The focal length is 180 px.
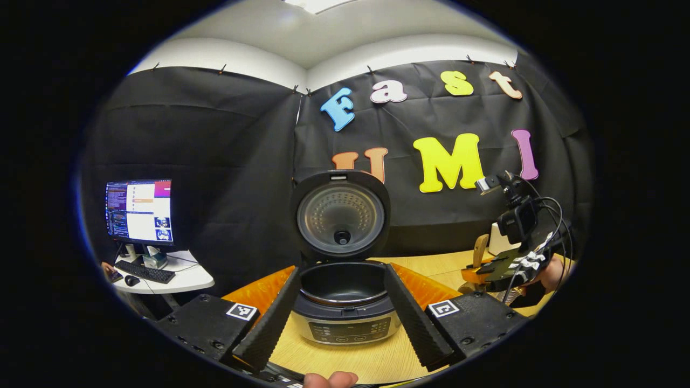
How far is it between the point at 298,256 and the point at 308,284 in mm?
760

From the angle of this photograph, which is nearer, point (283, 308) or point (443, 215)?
point (283, 308)

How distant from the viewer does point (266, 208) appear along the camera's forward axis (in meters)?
0.899

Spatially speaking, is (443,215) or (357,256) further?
(443,215)

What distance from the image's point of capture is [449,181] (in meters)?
0.658

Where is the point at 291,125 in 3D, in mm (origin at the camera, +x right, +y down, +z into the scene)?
(-370, -557, 1069)

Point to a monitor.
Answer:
(140, 210)

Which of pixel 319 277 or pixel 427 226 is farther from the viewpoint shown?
pixel 427 226

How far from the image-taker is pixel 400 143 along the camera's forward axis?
2.567 ft

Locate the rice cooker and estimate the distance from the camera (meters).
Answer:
(345, 315), 0.181 meters

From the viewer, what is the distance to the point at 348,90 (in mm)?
935

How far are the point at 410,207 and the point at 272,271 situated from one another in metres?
0.875

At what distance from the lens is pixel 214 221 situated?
0.685 meters

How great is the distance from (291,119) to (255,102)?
31.4 centimetres

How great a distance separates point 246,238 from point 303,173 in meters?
0.552

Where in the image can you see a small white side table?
(188,277)

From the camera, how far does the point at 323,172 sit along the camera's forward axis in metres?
0.322

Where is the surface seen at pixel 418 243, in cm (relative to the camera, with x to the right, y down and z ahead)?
(35.5, 26.2, 73.6)

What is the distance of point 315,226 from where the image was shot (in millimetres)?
381

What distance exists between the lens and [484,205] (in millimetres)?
572
